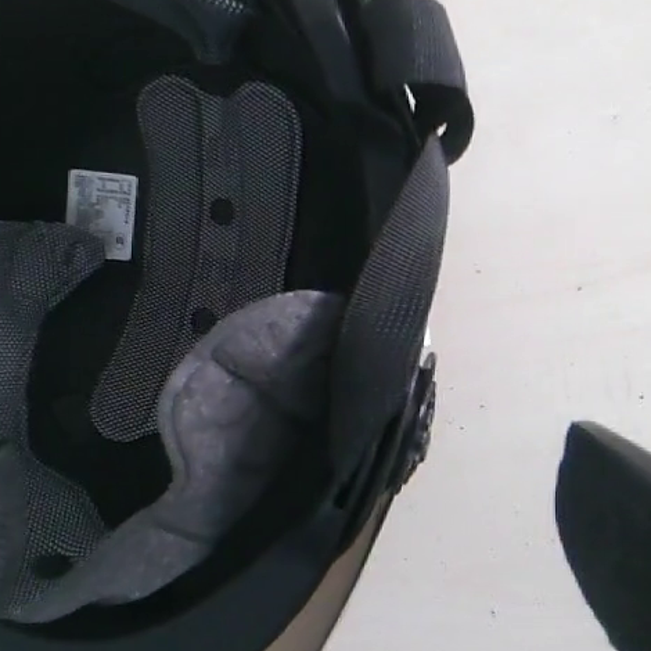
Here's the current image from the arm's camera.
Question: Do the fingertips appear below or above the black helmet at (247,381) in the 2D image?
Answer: The fingertips appear below the black helmet at (247,381) in the 2D image.

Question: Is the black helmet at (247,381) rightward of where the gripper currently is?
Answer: no

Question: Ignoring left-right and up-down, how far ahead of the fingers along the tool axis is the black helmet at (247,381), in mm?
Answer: Still 54mm.

